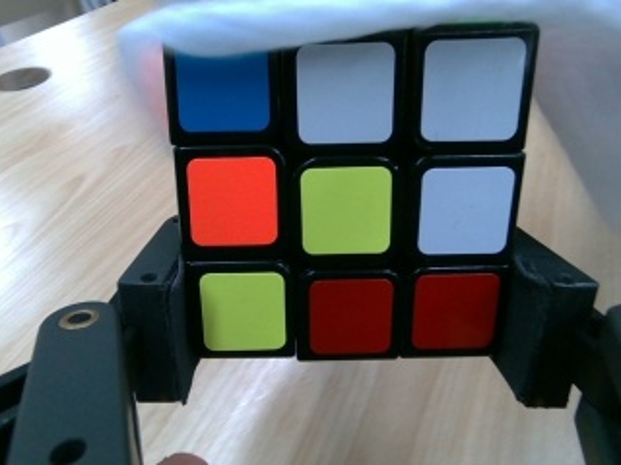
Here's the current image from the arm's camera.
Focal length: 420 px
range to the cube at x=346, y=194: 0.08 metres
